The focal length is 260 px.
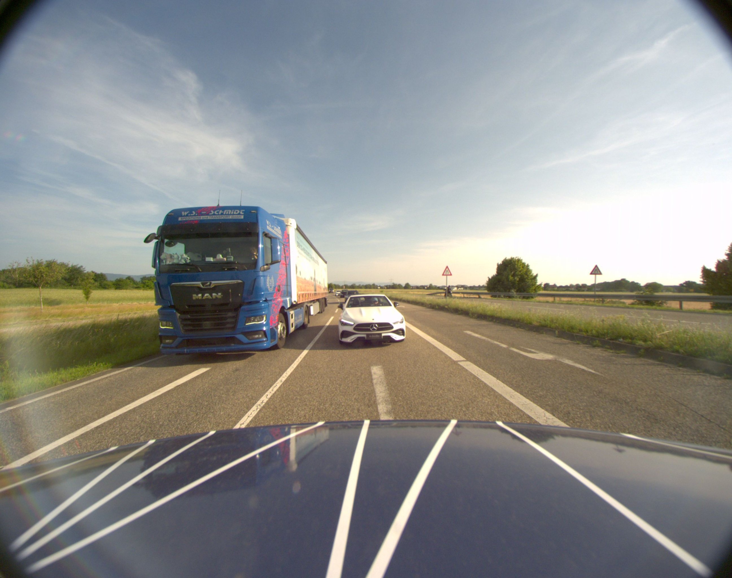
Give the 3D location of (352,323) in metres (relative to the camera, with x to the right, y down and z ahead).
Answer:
(-0.38, 0.83, 6.75)

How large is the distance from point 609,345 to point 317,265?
13.0 meters

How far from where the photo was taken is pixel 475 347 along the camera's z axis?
7.01 meters

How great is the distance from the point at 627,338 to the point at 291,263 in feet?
30.2

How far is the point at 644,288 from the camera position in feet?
64.5

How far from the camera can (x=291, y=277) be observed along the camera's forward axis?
855 centimetres

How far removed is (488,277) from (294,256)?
107 feet

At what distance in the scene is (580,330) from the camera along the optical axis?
7.32 metres

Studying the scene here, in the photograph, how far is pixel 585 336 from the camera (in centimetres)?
694

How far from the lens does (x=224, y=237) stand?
5.70m

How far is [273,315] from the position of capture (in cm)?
635

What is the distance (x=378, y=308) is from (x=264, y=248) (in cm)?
418

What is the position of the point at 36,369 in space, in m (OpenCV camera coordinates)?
(-7.67, 1.80, 5.95)

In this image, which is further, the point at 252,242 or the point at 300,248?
the point at 300,248

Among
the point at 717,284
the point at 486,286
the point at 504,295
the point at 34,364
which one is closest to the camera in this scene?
the point at 34,364

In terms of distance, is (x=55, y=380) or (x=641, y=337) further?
(x=641, y=337)

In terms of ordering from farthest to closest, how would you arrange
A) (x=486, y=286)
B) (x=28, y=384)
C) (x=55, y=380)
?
(x=486, y=286)
(x=28, y=384)
(x=55, y=380)

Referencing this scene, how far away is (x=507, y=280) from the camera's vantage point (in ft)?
104

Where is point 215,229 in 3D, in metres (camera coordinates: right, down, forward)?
(-3.34, -1.37, 5.66)

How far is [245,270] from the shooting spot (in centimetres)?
565

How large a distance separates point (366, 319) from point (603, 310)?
50.5 feet

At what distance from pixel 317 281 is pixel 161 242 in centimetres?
906

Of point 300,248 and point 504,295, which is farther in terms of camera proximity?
point 504,295
